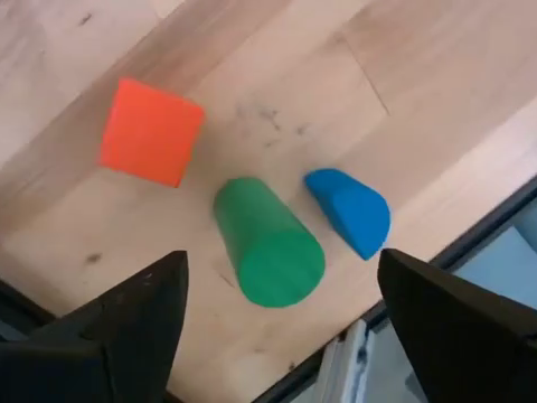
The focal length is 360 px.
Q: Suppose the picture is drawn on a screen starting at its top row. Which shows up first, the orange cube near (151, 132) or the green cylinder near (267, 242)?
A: The orange cube
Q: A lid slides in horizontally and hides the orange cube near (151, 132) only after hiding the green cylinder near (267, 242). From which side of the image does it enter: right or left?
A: Right
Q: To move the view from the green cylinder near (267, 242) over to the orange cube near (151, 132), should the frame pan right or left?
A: Left
